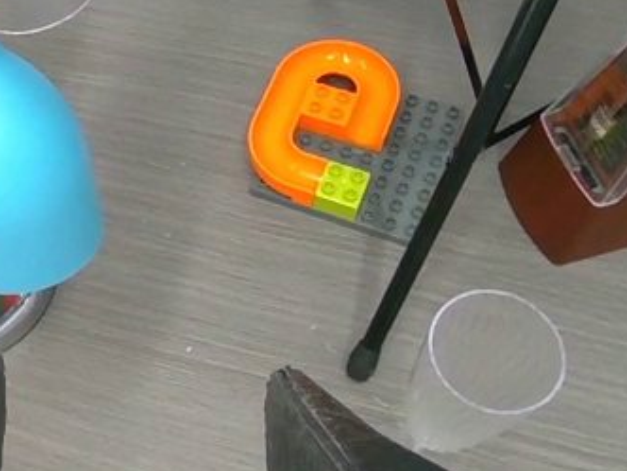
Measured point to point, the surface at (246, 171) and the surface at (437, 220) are eighteen centimetres apart.
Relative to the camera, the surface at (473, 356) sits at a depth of thirty-nine centimetres.
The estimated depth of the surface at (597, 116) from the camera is fifty-seven centimetres.
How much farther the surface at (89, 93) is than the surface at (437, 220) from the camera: sixteen centimetres.
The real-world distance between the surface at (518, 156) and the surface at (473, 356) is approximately twenty-seven centimetres.
